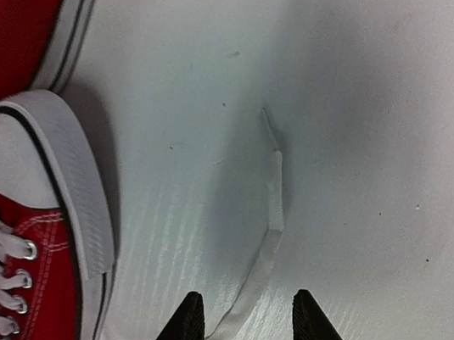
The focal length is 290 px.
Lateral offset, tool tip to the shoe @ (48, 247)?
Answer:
left: 92mm
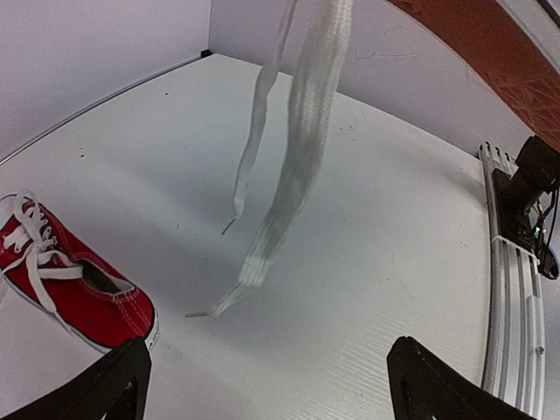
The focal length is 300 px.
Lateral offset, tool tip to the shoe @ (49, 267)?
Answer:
left: 188mm
